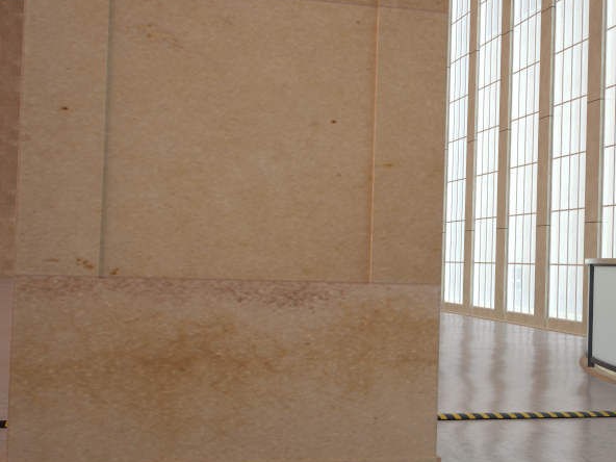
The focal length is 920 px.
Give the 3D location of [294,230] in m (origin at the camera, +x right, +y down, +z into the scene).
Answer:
(-0.09, 0.00, 6.72)

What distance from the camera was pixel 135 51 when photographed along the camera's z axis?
6.53m

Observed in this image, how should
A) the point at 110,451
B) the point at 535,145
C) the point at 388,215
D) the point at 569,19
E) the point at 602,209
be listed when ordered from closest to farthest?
1. the point at 110,451
2. the point at 388,215
3. the point at 602,209
4. the point at 569,19
5. the point at 535,145

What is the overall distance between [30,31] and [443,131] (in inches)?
118

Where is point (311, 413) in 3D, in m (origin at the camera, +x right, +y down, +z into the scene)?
(0.03, 1.32, 6.68)

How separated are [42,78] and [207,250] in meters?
1.61

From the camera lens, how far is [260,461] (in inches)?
260

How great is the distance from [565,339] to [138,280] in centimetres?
1556

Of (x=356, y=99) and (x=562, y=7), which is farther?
(x=562, y=7)

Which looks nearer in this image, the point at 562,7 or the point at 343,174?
the point at 343,174

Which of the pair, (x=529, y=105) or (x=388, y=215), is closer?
(x=388, y=215)

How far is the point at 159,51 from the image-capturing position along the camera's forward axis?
6566mm

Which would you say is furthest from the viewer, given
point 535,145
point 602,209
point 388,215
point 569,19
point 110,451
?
point 535,145

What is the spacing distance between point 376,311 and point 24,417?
99.5 inches

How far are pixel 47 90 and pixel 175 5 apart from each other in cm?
106

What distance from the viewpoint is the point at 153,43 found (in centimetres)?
656

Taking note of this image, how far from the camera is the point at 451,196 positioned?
3807cm

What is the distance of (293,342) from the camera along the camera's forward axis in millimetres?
6666

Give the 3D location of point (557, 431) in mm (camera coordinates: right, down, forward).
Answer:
(2450, 1971, 8899)

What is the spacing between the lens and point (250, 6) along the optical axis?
6.69 m

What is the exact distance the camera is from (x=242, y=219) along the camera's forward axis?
6.65 m

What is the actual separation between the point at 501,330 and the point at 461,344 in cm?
473

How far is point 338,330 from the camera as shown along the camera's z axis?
6.73 metres
